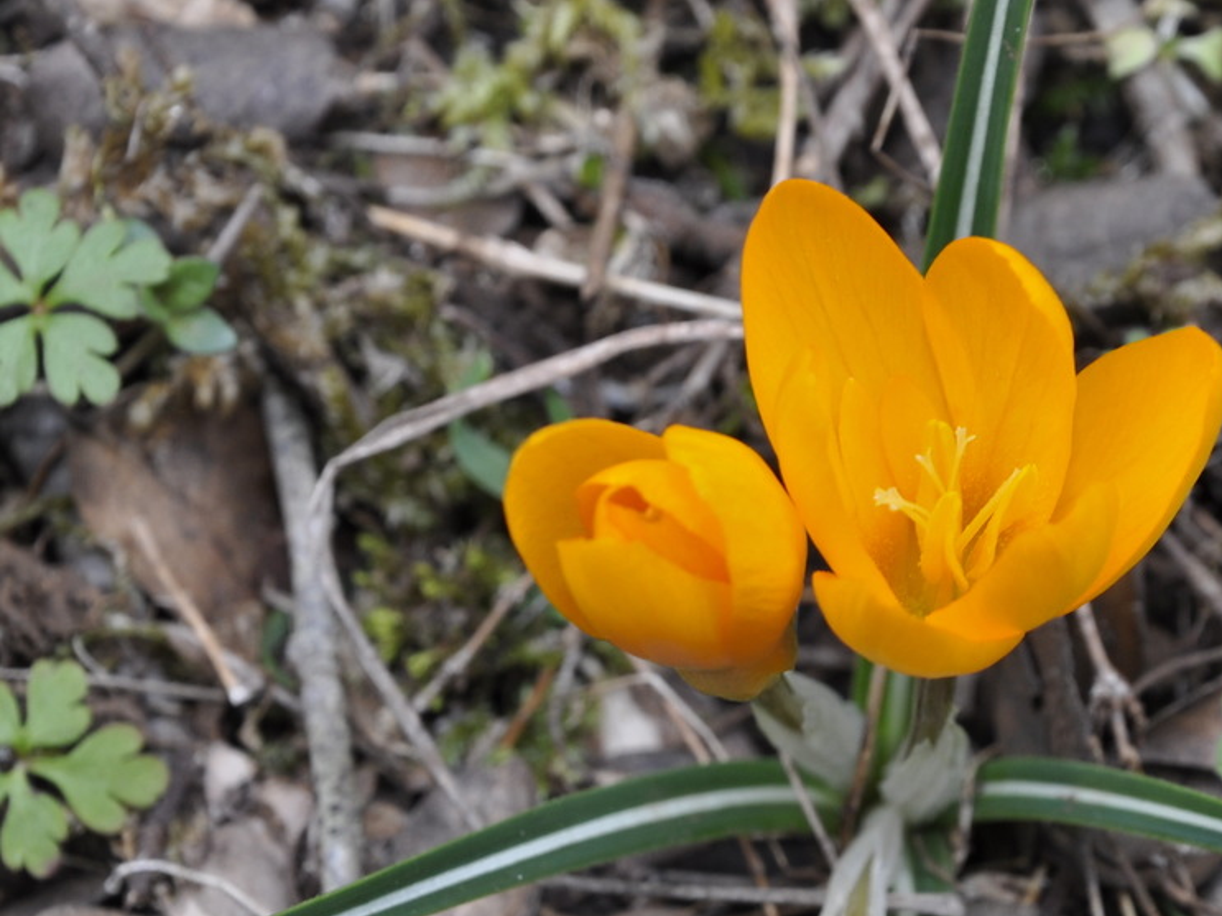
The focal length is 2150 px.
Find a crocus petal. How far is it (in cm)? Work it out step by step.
Pixel: (834, 357)
Edges: (814, 183), (854, 569)
Apparent size = √((854 − 814)² + (569 − 183)²) = 388 px
Real size ≈ 3.0 cm
Depth = focal length × real size ÷ apparent size = 2150 × 3.0 ÷ 388 = 16.6 cm
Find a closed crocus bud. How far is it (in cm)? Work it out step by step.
Pixel: (661, 548)
Edges: (520, 448), (793, 638)
Apparent size = √((793 − 520)² + (638 − 448)²) = 333 px
Real size ≈ 2.4 cm
Depth = focal length × real size ÷ apparent size = 2150 × 2.4 ÷ 333 = 15.5 cm
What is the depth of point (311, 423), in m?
0.22
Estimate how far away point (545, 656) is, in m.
0.21
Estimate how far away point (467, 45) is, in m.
0.24
